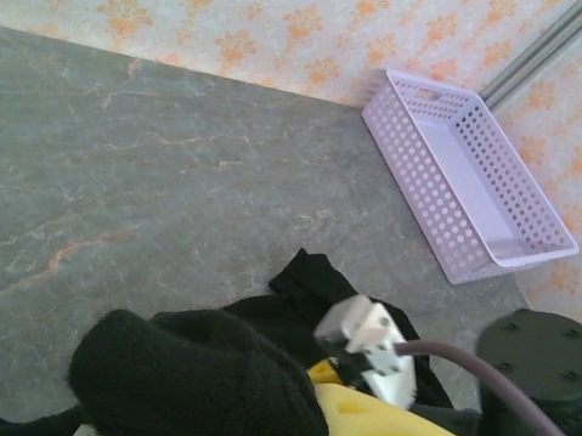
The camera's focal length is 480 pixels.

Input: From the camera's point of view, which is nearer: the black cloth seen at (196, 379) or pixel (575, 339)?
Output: black cloth seen at (196, 379)
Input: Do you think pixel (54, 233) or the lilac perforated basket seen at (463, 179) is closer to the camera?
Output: pixel (54, 233)
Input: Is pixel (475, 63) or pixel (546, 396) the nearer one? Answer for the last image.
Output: pixel (546, 396)
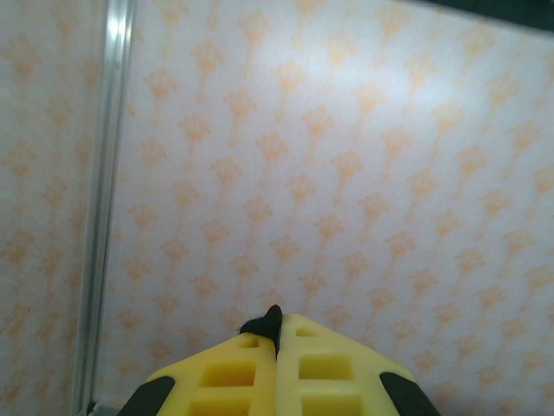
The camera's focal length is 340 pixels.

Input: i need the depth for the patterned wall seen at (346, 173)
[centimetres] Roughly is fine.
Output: 63
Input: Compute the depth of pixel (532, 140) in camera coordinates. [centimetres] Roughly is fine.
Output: 60
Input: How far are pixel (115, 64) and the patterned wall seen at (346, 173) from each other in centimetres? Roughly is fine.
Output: 43
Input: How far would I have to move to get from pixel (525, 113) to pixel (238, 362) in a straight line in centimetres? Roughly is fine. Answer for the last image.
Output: 71
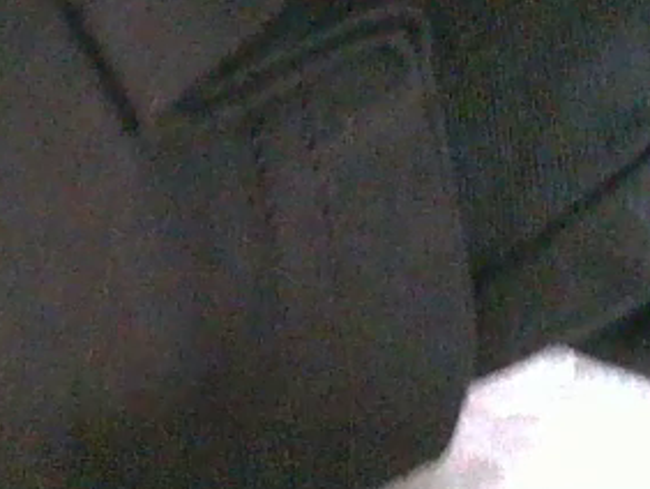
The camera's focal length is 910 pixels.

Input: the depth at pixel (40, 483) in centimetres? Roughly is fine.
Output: 11
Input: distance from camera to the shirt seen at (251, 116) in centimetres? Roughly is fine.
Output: 12
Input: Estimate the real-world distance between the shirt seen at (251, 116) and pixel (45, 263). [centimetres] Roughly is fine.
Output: 3
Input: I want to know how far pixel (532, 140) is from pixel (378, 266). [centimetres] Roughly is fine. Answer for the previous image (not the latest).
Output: 35
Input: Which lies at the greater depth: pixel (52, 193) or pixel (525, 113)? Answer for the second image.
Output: pixel (525, 113)
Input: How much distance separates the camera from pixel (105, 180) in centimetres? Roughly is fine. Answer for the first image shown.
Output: 46
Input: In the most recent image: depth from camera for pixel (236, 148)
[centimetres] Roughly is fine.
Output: 12
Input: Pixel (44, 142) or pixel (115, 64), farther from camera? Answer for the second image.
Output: pixel (115, 64)
